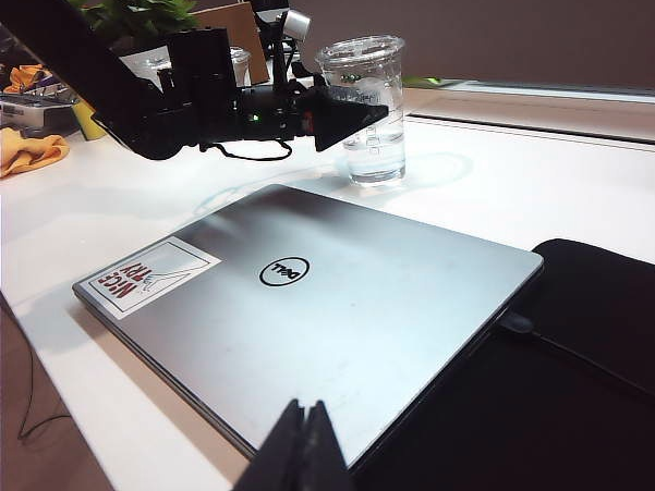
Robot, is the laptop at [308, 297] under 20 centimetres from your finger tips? No.
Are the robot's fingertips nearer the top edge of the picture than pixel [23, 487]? Yes.
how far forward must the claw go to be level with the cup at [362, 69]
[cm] About 41.9 centimetres, forward only.
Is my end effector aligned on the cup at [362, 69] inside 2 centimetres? No.
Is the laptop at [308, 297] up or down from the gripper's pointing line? Move down.
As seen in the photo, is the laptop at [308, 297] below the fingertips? No.
